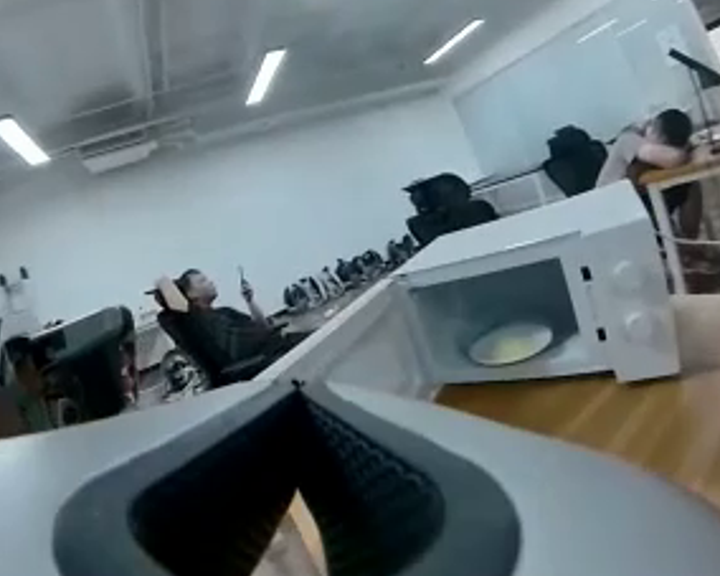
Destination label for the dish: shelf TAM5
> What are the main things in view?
Microwave, plate, people, office chairs, tables, ceiling lights
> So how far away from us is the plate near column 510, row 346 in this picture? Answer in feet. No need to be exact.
2 ft
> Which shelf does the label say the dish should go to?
The dish should go to shelf TAM5.
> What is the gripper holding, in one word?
Nothing
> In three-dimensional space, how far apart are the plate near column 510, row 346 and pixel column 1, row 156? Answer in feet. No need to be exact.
19 ft
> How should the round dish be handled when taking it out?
Keep it level and grip the rim
